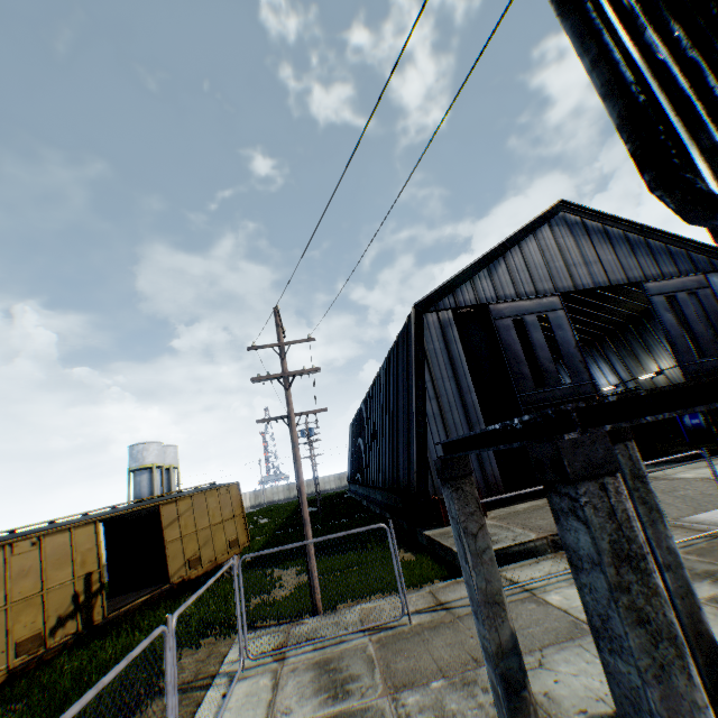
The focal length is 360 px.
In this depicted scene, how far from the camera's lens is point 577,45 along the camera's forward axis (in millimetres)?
1363

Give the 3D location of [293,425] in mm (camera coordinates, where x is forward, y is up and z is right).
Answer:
(11664, -2169, -2132)

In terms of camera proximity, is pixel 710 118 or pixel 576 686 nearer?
pixel 710 118

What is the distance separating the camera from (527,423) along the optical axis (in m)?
2.63

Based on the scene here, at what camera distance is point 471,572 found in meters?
3.80

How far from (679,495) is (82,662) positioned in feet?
65.1

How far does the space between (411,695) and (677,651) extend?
219 inches

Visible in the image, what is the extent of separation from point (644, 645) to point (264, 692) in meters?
7.47

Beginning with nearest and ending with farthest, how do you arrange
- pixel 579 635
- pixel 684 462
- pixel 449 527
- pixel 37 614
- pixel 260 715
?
pixel 260 715, pixel 579 635, pixel 37 614, pixel 449 527, pixel 684 462

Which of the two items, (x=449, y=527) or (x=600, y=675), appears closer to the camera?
(x=600, y=675)

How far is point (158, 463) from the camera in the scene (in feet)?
160

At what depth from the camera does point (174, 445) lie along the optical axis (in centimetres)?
5516

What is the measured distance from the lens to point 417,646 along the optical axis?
7148 millimetres

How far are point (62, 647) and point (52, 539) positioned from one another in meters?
3.05

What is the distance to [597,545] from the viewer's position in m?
1.96

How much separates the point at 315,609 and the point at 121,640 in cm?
576

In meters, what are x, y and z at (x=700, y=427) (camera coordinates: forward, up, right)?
(26.47, -5.09, 25.19)

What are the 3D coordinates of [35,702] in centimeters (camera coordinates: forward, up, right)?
(779, -746, -703)

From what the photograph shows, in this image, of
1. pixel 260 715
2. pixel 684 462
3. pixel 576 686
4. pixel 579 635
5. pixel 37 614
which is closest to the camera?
pixel 576 686

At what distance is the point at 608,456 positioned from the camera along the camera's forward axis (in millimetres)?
2107

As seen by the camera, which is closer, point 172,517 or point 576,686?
point 576,686

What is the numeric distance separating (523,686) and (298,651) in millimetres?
6278

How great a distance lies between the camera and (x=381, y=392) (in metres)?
29.4
